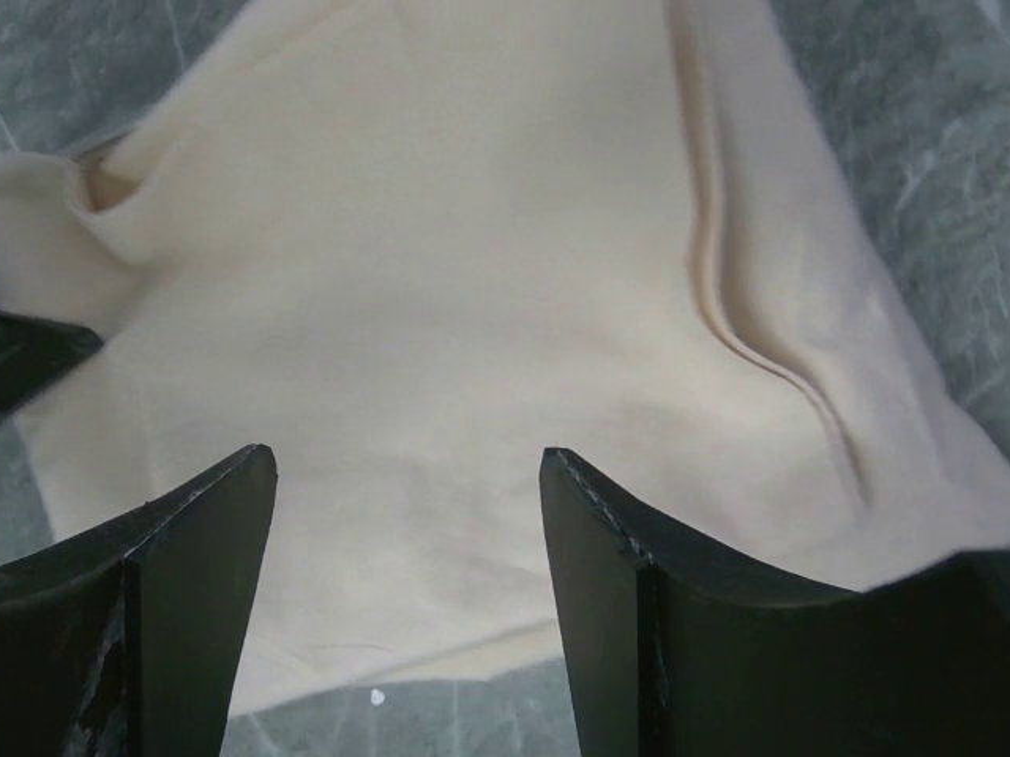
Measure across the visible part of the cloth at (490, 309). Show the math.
Actual size: about 41.0 cm
Endpoints: (22, 417), (857, 225)
Size in pixels = sqrt((857 - 22)^2 + (417 - 225)^2) = 857 px
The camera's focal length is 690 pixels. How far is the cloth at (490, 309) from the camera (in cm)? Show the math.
Distance from the camera = focal length * actual size / size in pixels = 690 * 41.0 / 857 = 33.0 cm
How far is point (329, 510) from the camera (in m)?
0.355
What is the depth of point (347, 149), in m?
0.327
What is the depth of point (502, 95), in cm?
30.6
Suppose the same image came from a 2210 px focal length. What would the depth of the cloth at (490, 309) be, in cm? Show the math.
Distance from the camera = focal length * actual size / size in pixels = 2210 * 41.0 / 857 = 105.7 cm
